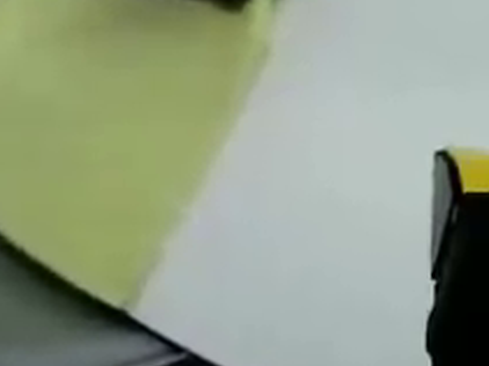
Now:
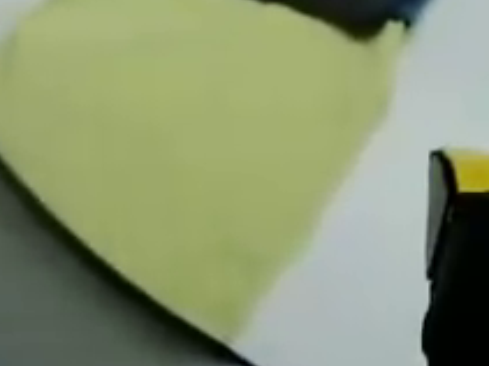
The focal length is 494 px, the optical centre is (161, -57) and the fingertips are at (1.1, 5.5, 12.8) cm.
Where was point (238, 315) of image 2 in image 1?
[137, 287]
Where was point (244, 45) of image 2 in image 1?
[145, 37]
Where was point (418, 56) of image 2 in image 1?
[308, 23]
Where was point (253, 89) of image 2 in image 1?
[148, 73]
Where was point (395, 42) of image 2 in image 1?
[279, 10]
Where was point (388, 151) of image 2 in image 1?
[278, 115]
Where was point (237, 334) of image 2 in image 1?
[137, 304]
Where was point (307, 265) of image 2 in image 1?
[200, 232]
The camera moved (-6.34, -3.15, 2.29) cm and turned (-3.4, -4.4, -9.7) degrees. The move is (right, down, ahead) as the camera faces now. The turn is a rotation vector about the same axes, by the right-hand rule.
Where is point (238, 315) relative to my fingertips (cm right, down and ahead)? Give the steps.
Same point in image 1: (137, 287)
Lens distortion: too large to triangulate
Depth ~ 20.6 cm
Right of the camera ~ 4.1 cm
Down from the camera ~ 19.9 cm
Offset = (right, down, depth) - fingertips = (4.1, 19.9, 20.6) - (1.1, 5.5, 12.8) = (3.0, 14.4, 7.8) cm
Is that point where the fingertips would close? no
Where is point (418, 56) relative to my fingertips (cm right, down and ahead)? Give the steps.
Same point in image 1: (308, 23)
Lens distortion: too large to triangulate
Depth ~ 30.2 cm
Right of the camera ~ 17.8 cm
Down from the camera ~ 7.9 cm
Offset = (right, down, depth) - fingertips = (17.8, 7.9, 30.2) - (1.1, 5.5, 12.8) = (16.7, 2.4, 17.4) cm
Is that point where the fingertips would close? no
